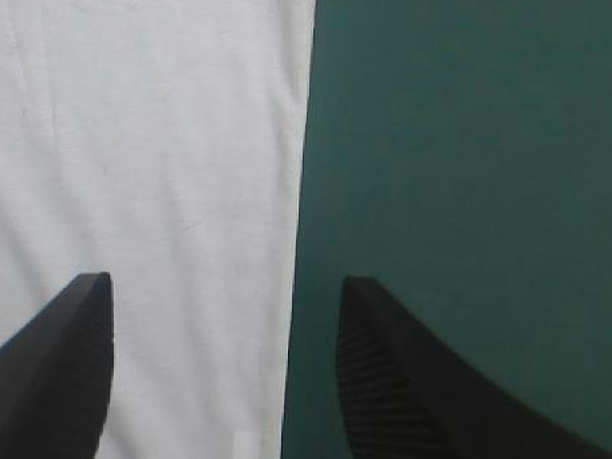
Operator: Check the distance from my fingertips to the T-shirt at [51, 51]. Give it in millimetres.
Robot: 277 mm
